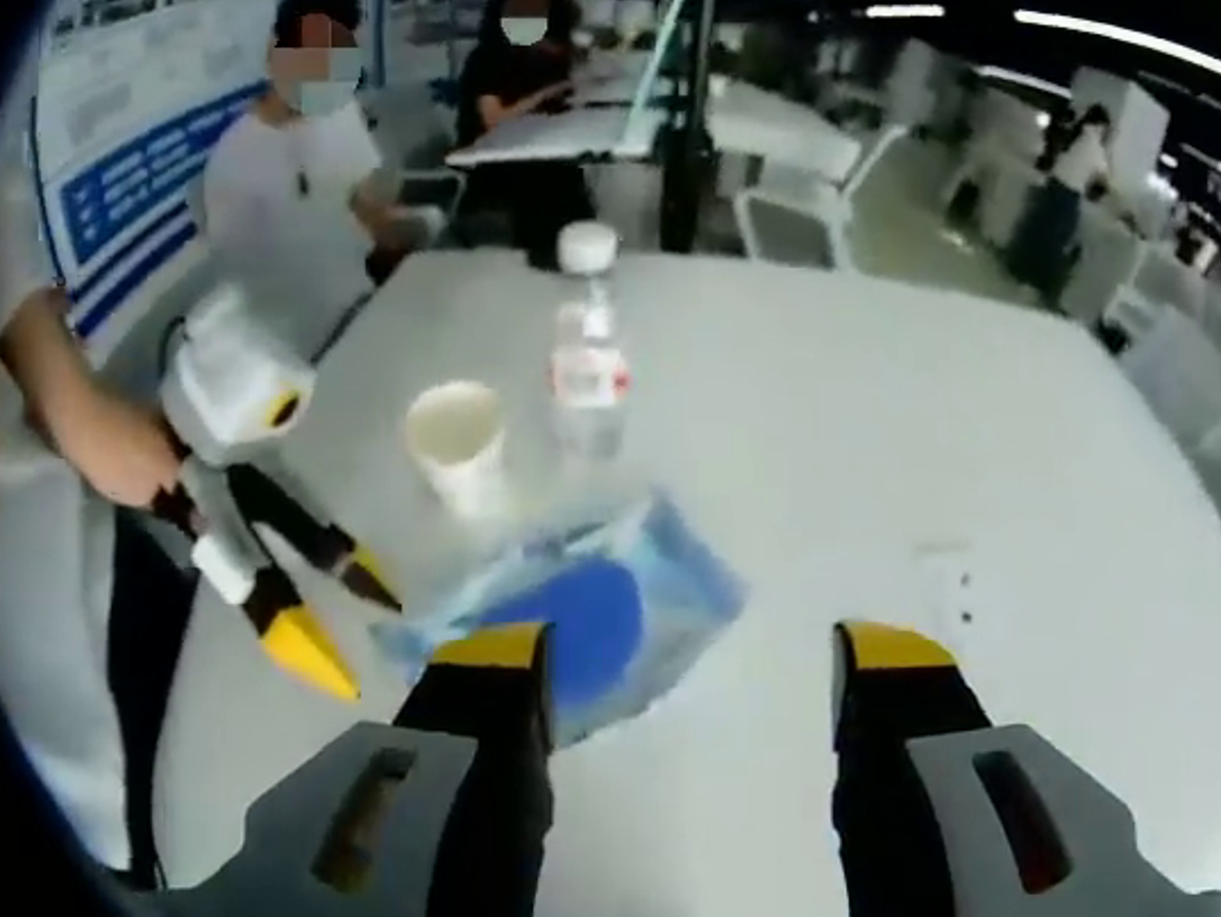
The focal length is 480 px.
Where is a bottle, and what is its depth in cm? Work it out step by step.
Location: (588, 359)
Edges: (554, 344), (615, 339)
Span in pixels = √((615 − 554)² + (344 − 339)²) = 61 px
Physical span ≈ 3.8 cm
Distance = focal length × physical span ÷ span in pixels = 480 × 3.8 ÷ 61 = 29.9 cm
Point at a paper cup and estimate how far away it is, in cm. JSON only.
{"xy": [457, 421], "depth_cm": 29.4}
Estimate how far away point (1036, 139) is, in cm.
267.0
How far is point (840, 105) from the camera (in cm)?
366.1
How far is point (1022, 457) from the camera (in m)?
0.411
